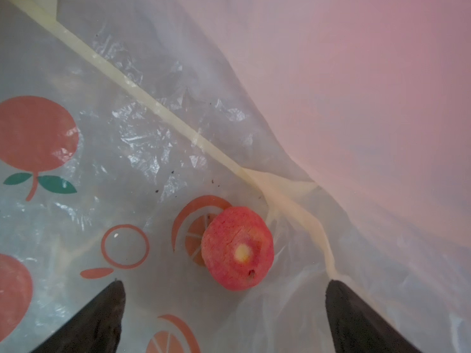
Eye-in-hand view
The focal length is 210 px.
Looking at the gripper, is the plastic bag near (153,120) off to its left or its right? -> left
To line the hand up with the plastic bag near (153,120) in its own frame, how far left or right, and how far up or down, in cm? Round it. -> To line the gripper up with the plastic bag near (153,120) in its own frame, it should move 7 centimeters left and 4 centimeters up.
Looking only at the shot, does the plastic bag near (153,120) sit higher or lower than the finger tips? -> In the shot, the plastic bag near (153,120) appears higher than the finger tips.
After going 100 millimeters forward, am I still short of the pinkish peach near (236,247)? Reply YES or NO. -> NO
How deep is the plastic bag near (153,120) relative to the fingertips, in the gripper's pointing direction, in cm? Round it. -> Around 13 centimeters forward.
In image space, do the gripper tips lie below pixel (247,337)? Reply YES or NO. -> NO.
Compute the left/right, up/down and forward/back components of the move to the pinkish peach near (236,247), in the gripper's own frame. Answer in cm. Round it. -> It's 1 centimeter right, 4 centimeters down and 6 centimeters forward in the gripper's frame.
